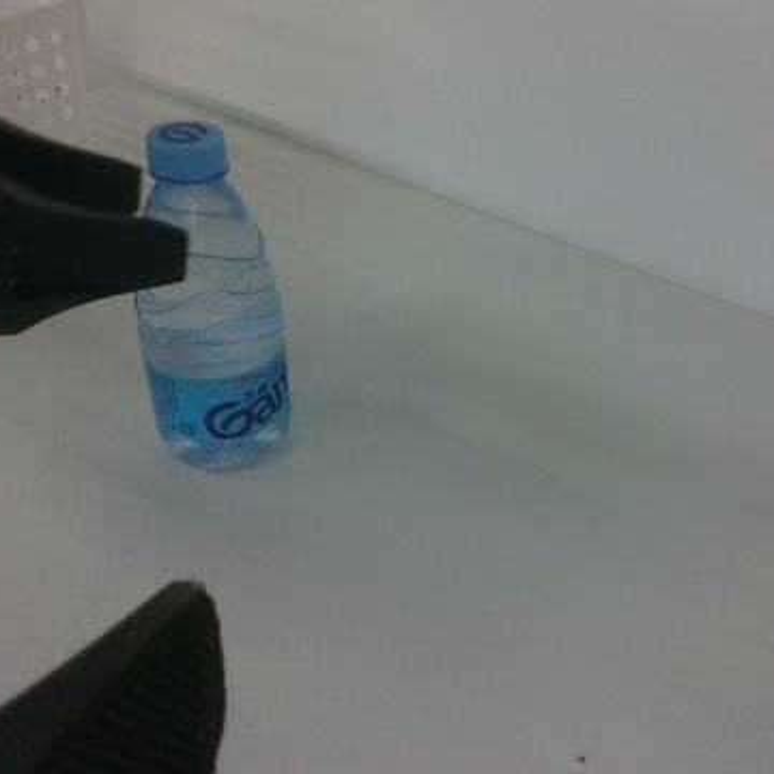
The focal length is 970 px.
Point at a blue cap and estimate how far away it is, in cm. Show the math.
Location: (185, 142)
Edge pixels: (147, 151), (224, 151)
Size in the image = 224 − 147 = 77 px
Physical size ≈ 3.0 cm
Distance = focal length × physical size / size in the image = 970 × 3.0 / 77 = 37.8 cm
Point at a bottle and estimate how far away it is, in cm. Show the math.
Location: (209, 314)
Edge pixels: (185, 121), (228, 468)
Size in the image = √((228 − 185)² + (468 − 121)²) = 350 px
Physical size ≈ 16.6 cm
Distance = focal length × physical size / size in the image = 970 × 16.6 / 350 = 46.0 cm
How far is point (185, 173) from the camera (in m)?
0.40
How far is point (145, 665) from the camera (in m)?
0.09
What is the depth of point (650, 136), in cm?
61.6
